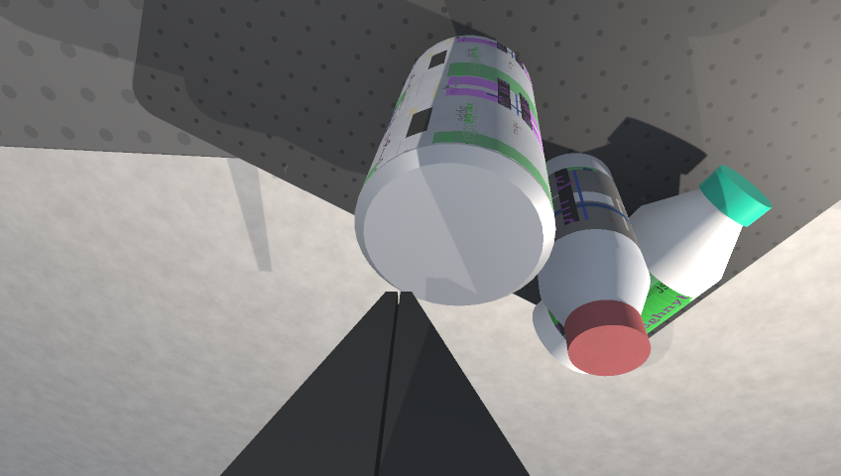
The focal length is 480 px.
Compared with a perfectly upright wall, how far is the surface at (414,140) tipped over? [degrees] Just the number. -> 0
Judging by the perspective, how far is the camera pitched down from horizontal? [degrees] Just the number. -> 52
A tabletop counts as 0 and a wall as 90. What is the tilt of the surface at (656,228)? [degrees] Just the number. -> 70
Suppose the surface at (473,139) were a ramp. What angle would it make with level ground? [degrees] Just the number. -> 90
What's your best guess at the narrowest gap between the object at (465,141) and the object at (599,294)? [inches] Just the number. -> 1
